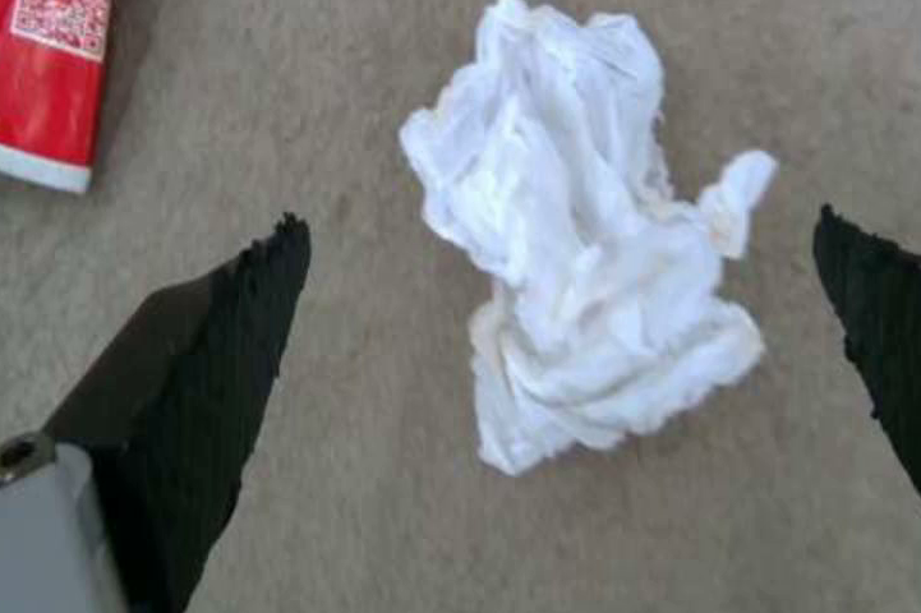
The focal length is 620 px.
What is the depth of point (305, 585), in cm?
17.4
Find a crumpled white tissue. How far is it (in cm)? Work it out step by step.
Position in the image: (586, 231)
Edge pixels: (457, 248), (776, 167)
Span in pixels = √((776 − 457)² + (248 − 167)²) = 329 px
True span ≈ 9.5 cm
Depth = focal length × true span ÷ span in pixels = 620 × 9.5 ÷ 329 = 17.9 cm
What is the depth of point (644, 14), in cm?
20.8
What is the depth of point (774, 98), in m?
0.202
